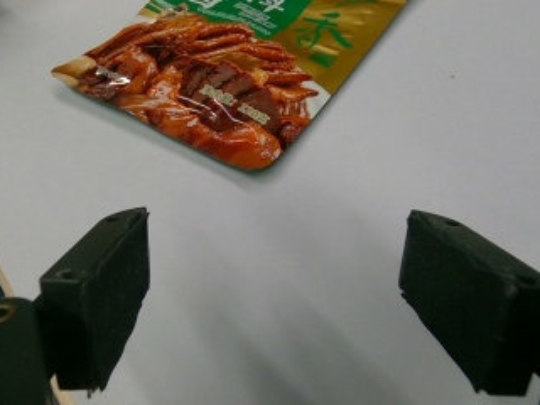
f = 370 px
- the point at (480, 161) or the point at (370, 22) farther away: point at (370, 22)
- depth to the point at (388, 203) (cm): 17
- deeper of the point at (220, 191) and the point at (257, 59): point at (257, 59)
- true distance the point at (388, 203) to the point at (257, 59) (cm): 12
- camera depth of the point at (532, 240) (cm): 15
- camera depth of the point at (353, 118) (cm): 20
